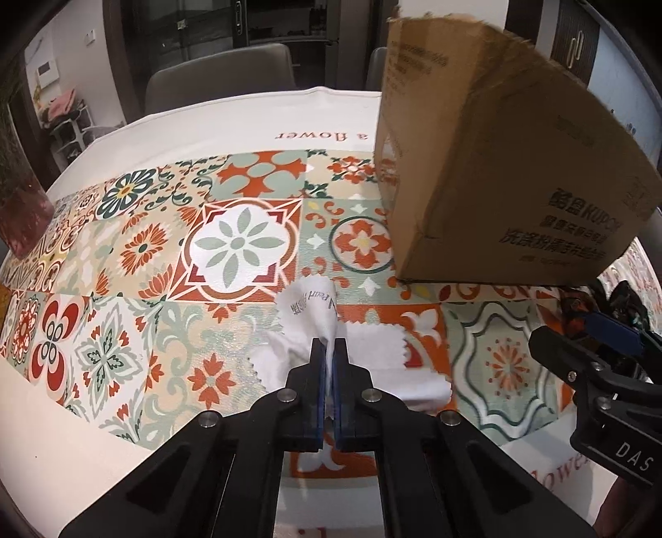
Q: If I'm looking through this camera, how far away is the point at (320, 329) in cm? Reply in plain English.
A: It's 11.3 centimeters away.
Q: How far back from the lens is the point at (497, 279) in cm? Reply in plain English.
A: About 15.3 centimeters.
Q: Can you tell how far the point at (173, 112) is from the camera in cm? Reply in plain English.
A: Somewhere near 38.6 centimeters.
Q: Quick one: depth of the point at (405, 205) in cm? Reply in plain English.
A: The camera is 13.7 centimeters from the point at (405, 205).
Q: quick check: the point at (362, 260) or the point at (403, 317) closer to cam? Reply in plain English.
A: That would be the point at (403, 317).
Q: Please estimate how far the point at (362, 260) lies from the point at (173, 112). In cm, please. Reply in plain English.
A: Close to 54.7 centimeters.
